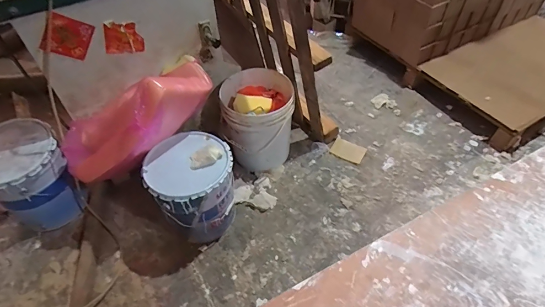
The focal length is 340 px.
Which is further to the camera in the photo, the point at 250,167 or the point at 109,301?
the point at 250,167

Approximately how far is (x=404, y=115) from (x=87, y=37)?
1.47m

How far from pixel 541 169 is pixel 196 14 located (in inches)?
44.71

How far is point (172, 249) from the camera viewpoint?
1.33 metres

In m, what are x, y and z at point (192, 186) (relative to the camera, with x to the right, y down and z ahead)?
(-0.262, 0.107, 1.115)

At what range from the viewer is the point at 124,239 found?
4.449ft

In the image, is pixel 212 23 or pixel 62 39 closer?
pixel 62 39

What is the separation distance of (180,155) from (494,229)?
93.3 centimetres

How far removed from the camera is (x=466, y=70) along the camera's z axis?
1.90 metres

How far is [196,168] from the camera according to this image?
1.15m

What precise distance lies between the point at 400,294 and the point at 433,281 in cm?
5.7

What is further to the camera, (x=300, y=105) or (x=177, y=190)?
(x=300, y=105)

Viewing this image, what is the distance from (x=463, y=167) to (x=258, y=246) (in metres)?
0.97

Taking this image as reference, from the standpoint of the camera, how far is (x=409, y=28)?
1791 millimetres

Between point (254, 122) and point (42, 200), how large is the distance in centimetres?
85.8

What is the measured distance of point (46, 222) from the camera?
1458mm

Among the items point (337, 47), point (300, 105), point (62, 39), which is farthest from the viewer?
point (337, 47)

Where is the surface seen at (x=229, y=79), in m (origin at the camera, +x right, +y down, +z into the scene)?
(-0.177, -0.307, 1.412)

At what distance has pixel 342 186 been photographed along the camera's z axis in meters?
1.49

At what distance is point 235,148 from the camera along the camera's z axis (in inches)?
56.08

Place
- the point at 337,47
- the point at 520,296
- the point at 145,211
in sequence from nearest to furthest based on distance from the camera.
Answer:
the point at 520,296 → the point at 145,211 → the point at 337,47

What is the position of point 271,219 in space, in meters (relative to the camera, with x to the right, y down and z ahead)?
(-0.003, 0.268, 1.386)

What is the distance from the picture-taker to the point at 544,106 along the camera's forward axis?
1.75 metres
